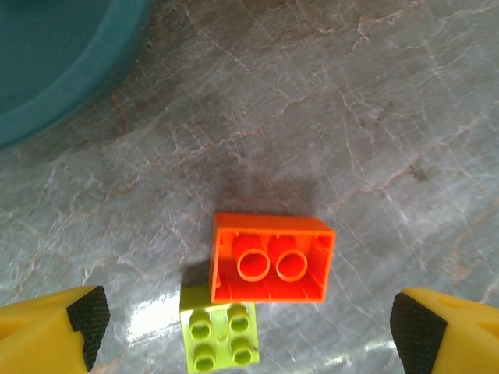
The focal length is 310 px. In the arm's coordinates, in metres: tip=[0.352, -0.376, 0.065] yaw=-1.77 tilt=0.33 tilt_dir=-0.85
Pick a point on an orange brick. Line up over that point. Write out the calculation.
Orange brick: at (273, 258)
Going straight down, the gripper lands at: (234, 261)
Error right in the image ~ 0.016 m
Error up in the image ~ 0.000 m
Image right, in the arm's axes = (cos(yaw), sin(yaw)) = (cos(-1.77), sin(-1.77)) = (-0.198, -0.980)
Image up, in the arm's axes = (-sin(yaw), cos(yaw)) = (0.980, -0.198)
Move = error right * image right + error up * image up = 0.016 * (-0.198, -0.980) + 0.000 * (0.980, -0.198) = (-0.003, -0.016) m
Goal = tip + move = (0.352, -0.376) + (-0.003, -0.016) = (0.349, -0.392) m
Length of the move = sqrt((-0.003)**2 + (-0.016)**2) = 0.016 m
Lined up before the move (within 0.02 m)? 0.016 < 0.02, so yes
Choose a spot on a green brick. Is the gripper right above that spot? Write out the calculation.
Green brick: at (220, 337)
Going straight down, the gripper lands at: (234, 261)
Error right in the image ~ -0.007 m
Error up in the image ~ -0.034 m
Image right, in the arm's axes = (cos(yaw), sin(yaw)) = (cos(-1.77), sin(-1.77)) = (-0.198, -0.980)
Image up, in the arm's axes = (-sin(yaw), cos(yaw)) = (0.980, -0.198)
Move = error right * image right + error up * image up = -0.007 * (-0.198, -0.980) + (-0.034) * (0.980, -0.198) = (-0.032, 0.014) m
Goal = tip + move = (0.352, -0.376) + (-0.032, 0.014) = (0.320, -0.362) m
Length of the move = sqrt((-0.032)**2 + 0.014**2) = 0.035 m
Lined up (within 0.02 m)? 0.035 >= 0.02, so no
